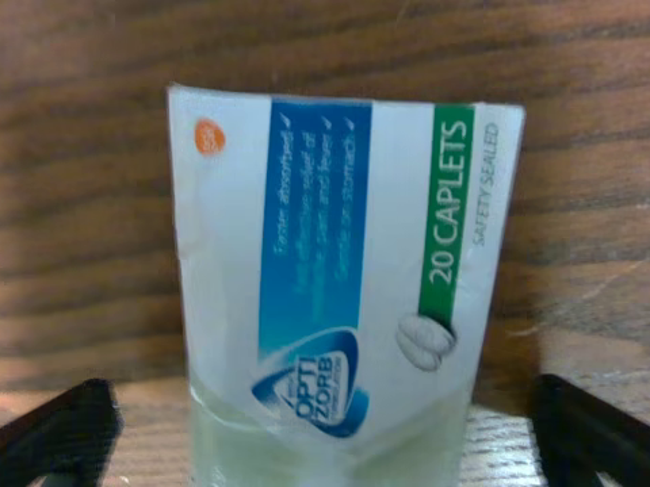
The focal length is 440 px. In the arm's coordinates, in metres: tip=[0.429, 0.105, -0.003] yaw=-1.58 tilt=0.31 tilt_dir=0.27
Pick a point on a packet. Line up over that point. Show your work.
Packet: pixel (341, 194)
Where the gripper would land: (309, 399)
Offset right in the image ≈ 0.008 m
Offset up in the image ≈ 0.046 m
Image right, in the arm's axes = (cos(yaw), sin(yaw)) = (cos(-1.58), sin(-1.58)) = (-0.009, -1.000)
Image up, in the arm's axes = (-sin(yaw), cos(yaw)) = (1.000, -0.009)
Move = offset right × image right + offset up × image up = 0.008 × (-0.009, -1.000) + 0.046 × (1.000, -0.009) = (0.046, -0.008) m
Goal = tip + move = (0.429, 0.105) + (0.046, -0.008) = (0.475, 0.097) m
Distance to move = √(0.046² + (-0.008)²) = 0.047 m
Lined up already (within 0.02 m)? 0.047 ≥ 0.02, so no
